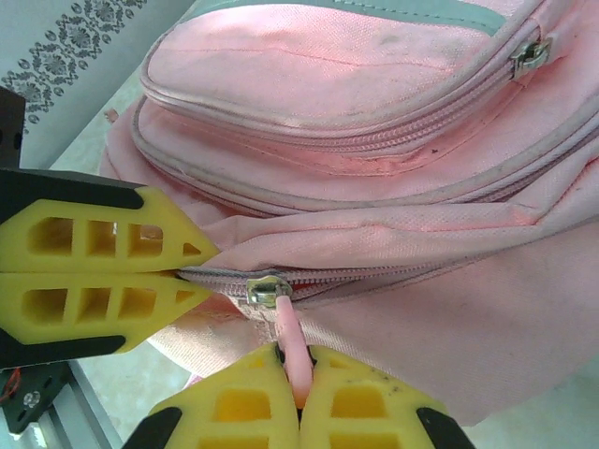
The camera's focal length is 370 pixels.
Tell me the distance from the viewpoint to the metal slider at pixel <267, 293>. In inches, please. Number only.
4.1
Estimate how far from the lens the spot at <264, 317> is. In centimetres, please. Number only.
12.0
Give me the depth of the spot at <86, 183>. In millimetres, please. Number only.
99
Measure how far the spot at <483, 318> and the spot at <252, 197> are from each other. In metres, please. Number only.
0.088
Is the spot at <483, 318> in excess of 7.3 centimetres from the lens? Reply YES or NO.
YES.
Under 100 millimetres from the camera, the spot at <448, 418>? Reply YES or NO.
YES.
